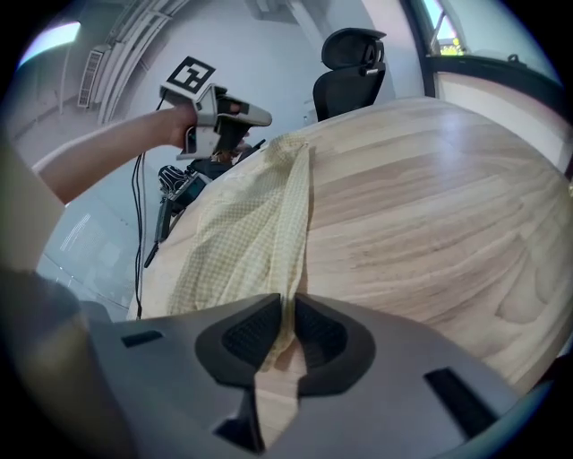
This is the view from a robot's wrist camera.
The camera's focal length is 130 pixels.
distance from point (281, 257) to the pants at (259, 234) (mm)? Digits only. 44
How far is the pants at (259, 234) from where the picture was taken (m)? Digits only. 0.159
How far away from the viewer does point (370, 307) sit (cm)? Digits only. 8.1
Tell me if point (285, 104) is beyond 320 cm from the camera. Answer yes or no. no
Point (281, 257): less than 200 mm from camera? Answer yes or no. yes
